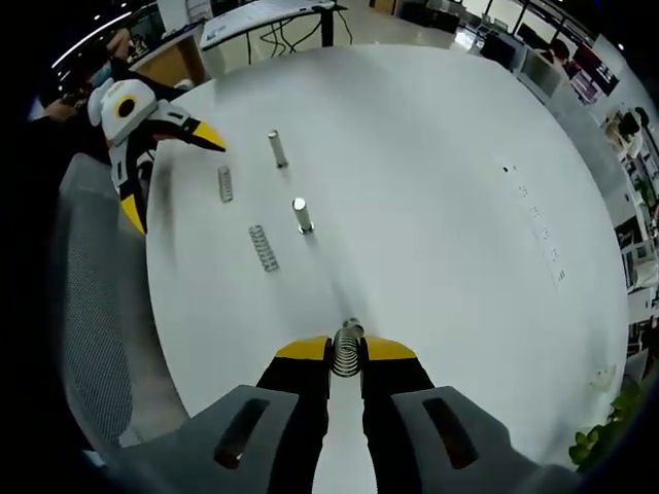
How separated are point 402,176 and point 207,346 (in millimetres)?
311

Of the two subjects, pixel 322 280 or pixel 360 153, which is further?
pixel 360 153

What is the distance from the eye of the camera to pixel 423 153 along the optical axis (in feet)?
0.905

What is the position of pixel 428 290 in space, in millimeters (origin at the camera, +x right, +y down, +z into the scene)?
(97, 52, 217)

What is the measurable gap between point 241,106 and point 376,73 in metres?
0.277

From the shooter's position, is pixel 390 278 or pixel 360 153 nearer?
pixel 390 278

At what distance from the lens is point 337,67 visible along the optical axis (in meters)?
0.355

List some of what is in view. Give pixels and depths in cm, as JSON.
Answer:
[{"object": "spring", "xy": [347, 353], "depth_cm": 10.7}]

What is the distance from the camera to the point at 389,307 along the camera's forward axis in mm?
211

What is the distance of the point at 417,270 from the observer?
224 mm

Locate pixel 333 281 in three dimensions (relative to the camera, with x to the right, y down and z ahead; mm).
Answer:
(-5, 39, 219)

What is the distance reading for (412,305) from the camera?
0.212m

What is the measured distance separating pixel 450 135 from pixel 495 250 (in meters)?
0.198

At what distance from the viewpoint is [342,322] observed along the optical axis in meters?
0.206

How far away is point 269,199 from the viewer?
9.77 inches

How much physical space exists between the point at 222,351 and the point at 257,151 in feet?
0.848

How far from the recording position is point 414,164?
0.269 m
